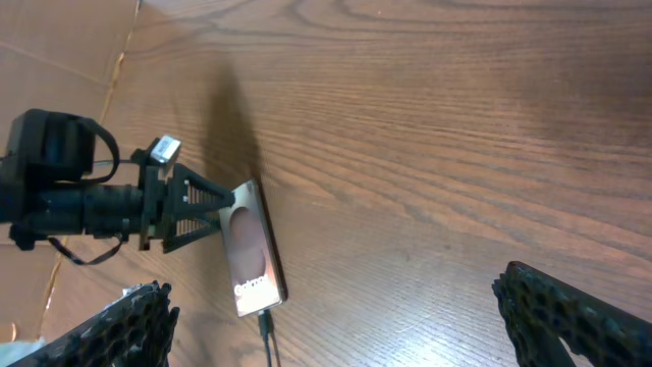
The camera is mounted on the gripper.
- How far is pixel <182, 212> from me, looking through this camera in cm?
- 35.6 centimeters.
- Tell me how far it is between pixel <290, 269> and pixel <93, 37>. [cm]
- 71.2 centimeters.
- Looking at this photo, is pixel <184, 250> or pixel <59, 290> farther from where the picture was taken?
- Pixel <59, 290>.
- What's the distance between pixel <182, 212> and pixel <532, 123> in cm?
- 34.7 centimeters.
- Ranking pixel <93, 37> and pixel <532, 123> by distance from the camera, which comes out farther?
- Pixel <93, 37>.
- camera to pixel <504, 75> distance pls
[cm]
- 29.6 centimeters.
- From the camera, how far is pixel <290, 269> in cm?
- 38.2 centimeters.
